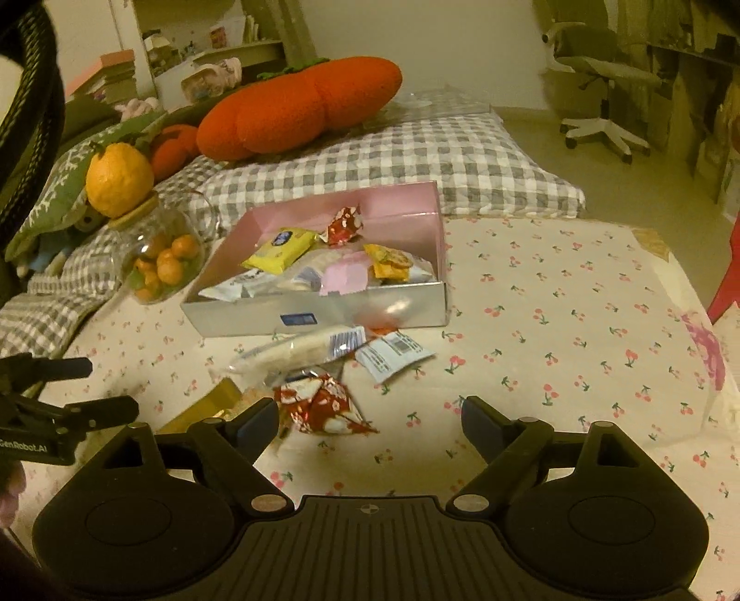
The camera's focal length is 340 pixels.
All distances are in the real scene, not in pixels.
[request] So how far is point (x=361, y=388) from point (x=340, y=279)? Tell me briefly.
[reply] The straight-line distance between point (x=361, y=388) and point (x=340, y=279) is 8.5 centimetres.
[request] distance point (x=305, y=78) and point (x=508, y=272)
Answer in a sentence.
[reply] A string stretched from point (x=305, y=78) to point (x=508, y=272) would measure 39.8 centimetres.
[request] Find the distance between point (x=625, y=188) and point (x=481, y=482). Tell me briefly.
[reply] The Euclidean distance from point (x=625, y=188) to point (x=481, y=482) measures 159.1 centimetres.
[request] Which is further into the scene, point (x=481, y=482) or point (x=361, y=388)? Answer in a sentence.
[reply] Of the two, point (x=481, y=482) and point (x=361, y=388), the farther is point (x=361, y=388).
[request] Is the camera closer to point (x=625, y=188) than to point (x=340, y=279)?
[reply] no
